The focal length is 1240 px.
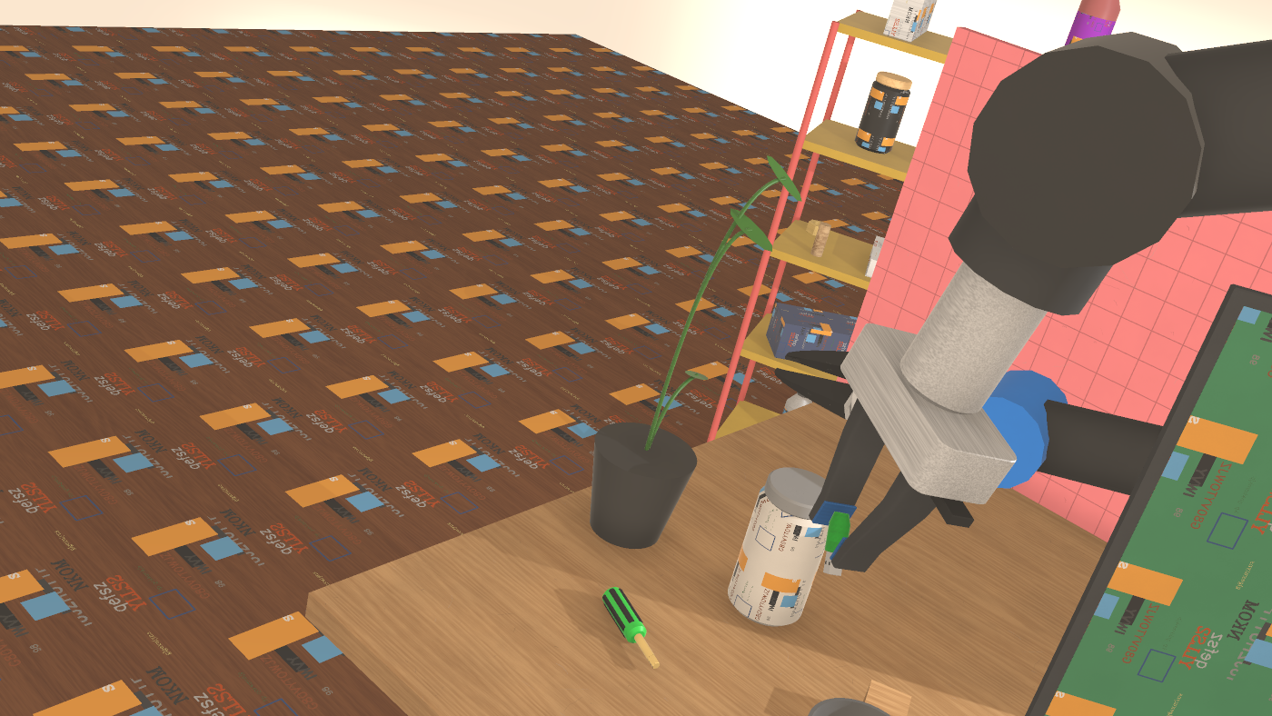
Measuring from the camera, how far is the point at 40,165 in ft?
11.748

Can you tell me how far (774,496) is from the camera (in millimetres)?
1120

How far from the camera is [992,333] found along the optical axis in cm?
58.3

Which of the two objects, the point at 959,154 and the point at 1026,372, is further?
the point at 959,154

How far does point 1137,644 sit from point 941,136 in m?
0.840

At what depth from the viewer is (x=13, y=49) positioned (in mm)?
4457

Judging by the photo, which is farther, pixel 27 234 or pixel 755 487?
pixel 27 234

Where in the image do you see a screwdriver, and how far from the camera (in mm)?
[628, 621], 1094 mm

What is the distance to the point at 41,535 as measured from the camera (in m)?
2.150

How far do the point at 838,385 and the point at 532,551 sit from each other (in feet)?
1.264

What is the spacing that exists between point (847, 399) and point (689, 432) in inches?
68.23

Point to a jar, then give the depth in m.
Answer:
[780, 550], 1.126 m

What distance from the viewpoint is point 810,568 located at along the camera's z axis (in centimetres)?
114.1

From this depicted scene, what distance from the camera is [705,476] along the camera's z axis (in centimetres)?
139.2

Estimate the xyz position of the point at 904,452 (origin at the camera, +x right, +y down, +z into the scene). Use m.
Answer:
(0.131, 0.046, 0.602)

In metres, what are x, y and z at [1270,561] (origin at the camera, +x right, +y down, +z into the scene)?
(0.399, 0.128, 0.778)

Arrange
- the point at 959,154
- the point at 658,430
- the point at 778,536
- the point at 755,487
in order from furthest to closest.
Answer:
1. the point at 959,154
2. the point at 755,487
3. the point at 658,430
4. the point at 778,536

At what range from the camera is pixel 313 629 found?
6.886 feet

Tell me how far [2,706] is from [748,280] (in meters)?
2.746
